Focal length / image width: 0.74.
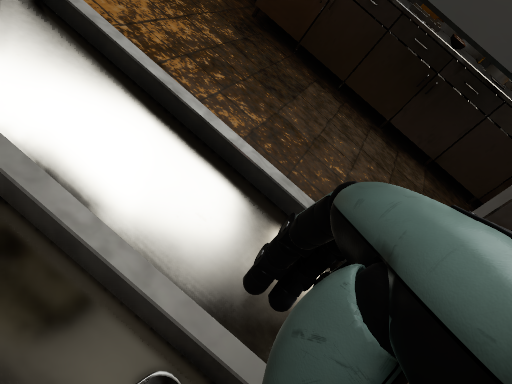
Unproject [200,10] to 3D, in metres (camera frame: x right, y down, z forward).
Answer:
(-0.401, -1.311, 2.775)

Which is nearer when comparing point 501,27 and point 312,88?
point 501,27

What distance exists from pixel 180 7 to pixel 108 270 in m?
2.670

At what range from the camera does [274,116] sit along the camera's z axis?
2363 mm

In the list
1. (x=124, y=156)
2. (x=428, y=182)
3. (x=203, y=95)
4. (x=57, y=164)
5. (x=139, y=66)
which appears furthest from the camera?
(x=428, y=182)

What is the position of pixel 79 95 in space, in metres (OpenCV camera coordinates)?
(-0.221, -0.121, 0.481)

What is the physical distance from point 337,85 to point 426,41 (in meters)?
0.798

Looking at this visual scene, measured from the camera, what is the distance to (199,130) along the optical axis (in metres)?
0.554

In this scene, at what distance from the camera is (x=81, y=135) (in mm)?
442

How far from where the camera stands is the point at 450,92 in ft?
9.656

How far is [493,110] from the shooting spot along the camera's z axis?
288.6 centimetres

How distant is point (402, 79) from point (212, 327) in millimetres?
3113

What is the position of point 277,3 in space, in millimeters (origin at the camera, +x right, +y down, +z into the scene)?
(176, -1542, 3142)

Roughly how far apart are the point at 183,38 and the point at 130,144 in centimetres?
209.2

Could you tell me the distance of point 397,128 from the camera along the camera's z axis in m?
3.216

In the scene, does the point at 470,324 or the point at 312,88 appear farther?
the point at 312,88

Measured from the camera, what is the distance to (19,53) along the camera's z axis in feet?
1.542

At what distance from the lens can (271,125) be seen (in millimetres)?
2269

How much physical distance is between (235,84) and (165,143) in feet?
6.317

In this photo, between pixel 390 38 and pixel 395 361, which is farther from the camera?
pixel 390 38

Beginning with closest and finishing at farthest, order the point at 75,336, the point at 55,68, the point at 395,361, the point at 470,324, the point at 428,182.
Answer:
the point at 470,324, the point at 395,361, the point at 75,336, the point at 55,68, the point at 428,182

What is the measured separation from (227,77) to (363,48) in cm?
131.5

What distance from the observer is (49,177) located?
13.65 inches
